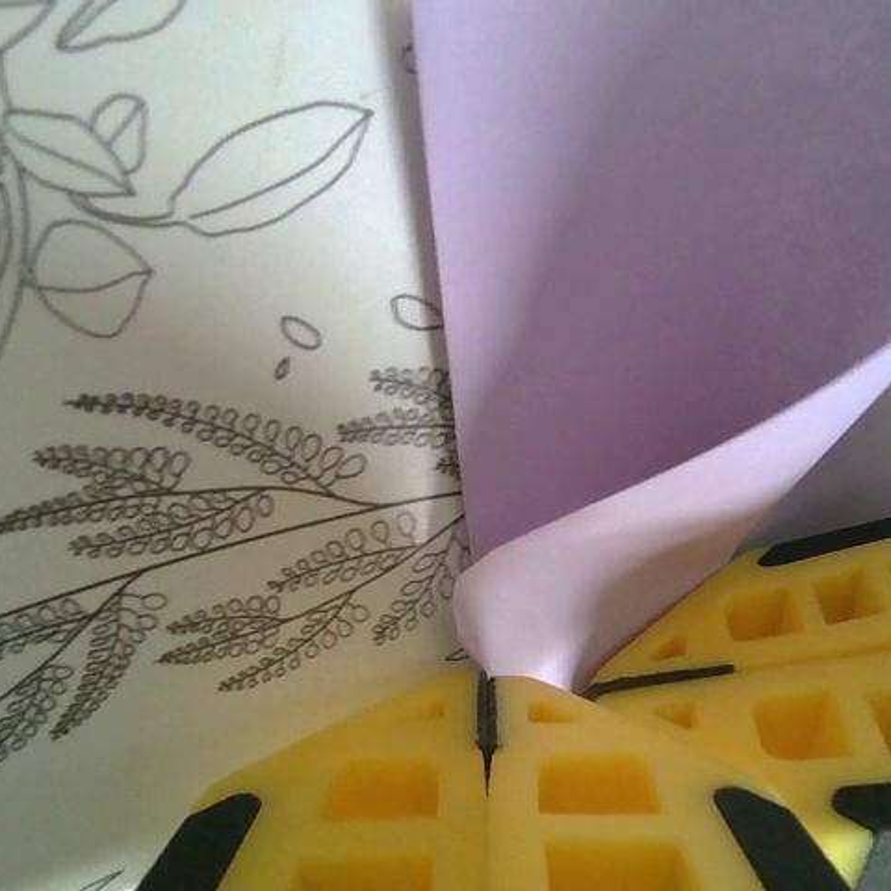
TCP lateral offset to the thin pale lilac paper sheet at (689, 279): right 0.9 inches
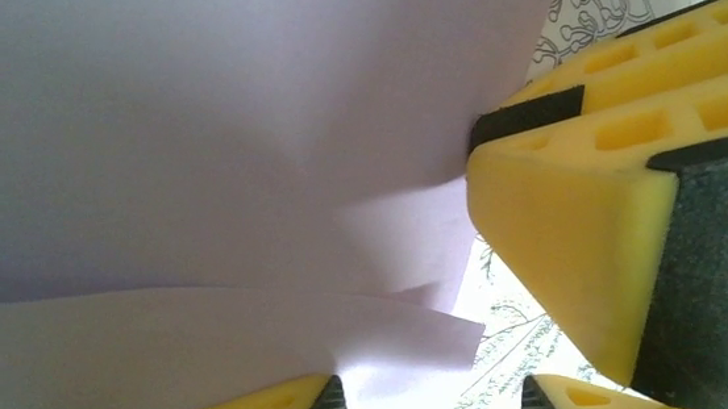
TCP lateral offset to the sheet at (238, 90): left 1.1 inches
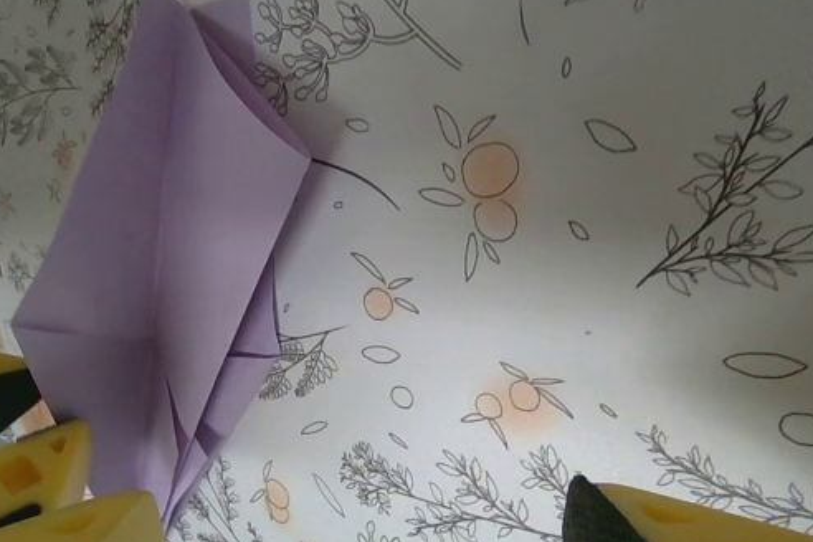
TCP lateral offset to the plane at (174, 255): left 2.2 inches
